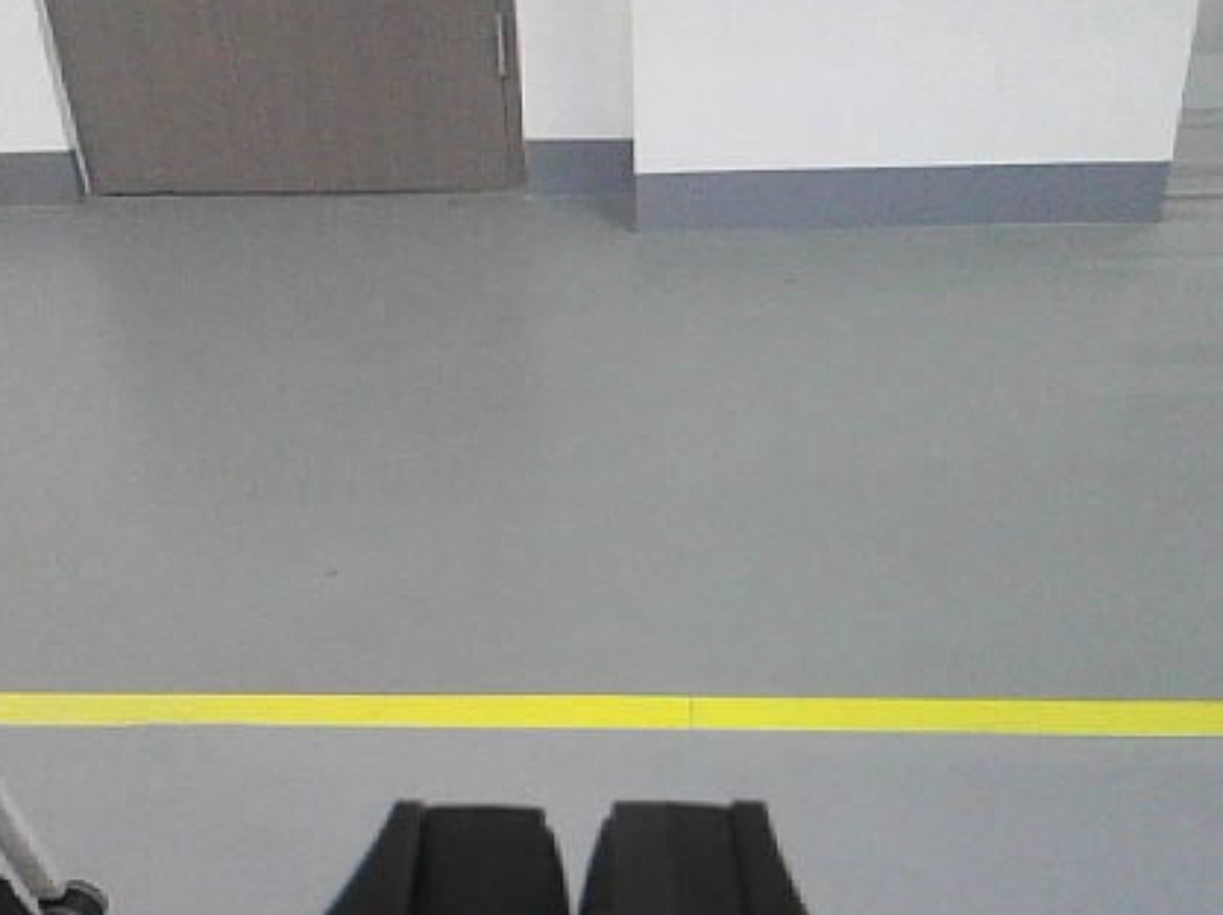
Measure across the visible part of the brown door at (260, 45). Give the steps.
Actual span ≈ 91.5 cm
Opposite edges: (57, 45), (514, 45)
Apparent span = 514 - 57 = 457 px
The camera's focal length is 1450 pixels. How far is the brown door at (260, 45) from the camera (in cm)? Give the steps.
Distance = focal length × actual span / apparent span = 1450 × 91.5 / 457 = 290.3 cm
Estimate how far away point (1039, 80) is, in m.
2.552
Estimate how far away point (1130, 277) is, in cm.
244.9
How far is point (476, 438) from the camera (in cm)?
208.4
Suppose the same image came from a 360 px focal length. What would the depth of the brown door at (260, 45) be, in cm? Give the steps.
Distance = focal length × actual span / apparent span = 360 × 91.5 / 457 = 72.1 cm
